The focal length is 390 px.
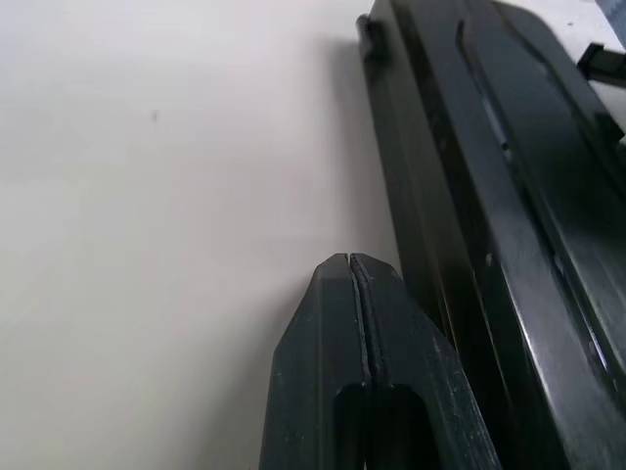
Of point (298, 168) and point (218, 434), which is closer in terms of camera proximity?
point (218, 434)

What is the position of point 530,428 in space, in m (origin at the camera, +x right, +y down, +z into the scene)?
(0.038, 0.034, 0.067)

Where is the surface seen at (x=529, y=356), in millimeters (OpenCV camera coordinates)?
(39, 22, 69)

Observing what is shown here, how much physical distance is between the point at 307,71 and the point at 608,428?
13.6cm

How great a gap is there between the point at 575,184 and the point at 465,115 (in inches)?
1.34

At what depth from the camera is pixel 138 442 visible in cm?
7.5

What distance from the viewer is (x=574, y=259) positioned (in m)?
0.085

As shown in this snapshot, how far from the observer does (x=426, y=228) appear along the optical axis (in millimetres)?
100

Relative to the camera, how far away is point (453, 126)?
101mm

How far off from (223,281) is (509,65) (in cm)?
11.6

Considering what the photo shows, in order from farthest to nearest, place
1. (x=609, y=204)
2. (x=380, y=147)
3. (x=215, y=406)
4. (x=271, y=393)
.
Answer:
(x=380, y=147) → (x=609, y=204) → (x=215, y=406) → (x=271, y=393)

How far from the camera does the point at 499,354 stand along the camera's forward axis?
0.072m

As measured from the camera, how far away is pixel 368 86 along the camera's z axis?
5.88 inches

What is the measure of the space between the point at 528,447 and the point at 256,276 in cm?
6.5

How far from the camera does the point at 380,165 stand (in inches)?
5.13

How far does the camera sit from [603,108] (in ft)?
0.446

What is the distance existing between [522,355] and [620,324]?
26 mm

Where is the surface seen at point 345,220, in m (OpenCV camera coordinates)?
(0.010, -0.005, 0.113)

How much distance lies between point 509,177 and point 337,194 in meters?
0.047

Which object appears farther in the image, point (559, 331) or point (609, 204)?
point (609, 204)

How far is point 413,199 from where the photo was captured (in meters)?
0.106

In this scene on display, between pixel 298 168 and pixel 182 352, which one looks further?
pixel 298 168

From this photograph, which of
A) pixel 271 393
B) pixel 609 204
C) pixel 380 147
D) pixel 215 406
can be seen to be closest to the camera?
pixel 271 393
